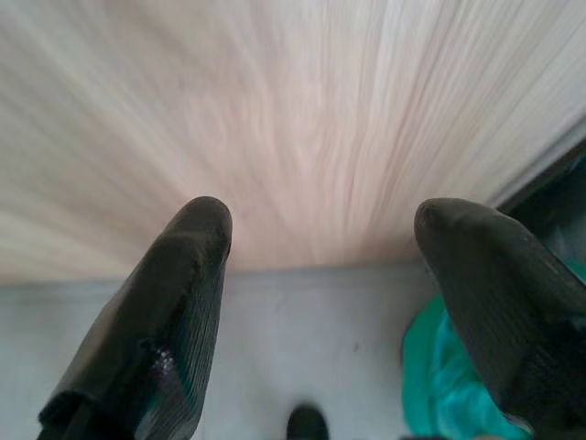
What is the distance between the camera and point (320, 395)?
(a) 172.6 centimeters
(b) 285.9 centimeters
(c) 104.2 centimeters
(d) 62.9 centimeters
(d) 62.9 centimeters

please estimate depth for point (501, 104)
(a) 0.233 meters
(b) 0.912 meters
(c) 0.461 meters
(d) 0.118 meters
(a) 0.233 meters

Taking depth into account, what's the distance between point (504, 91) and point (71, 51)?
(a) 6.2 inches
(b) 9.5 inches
(b) 9.5 inches

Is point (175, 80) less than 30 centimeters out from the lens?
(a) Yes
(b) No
(a) Yes

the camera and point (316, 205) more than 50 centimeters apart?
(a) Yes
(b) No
(b) No

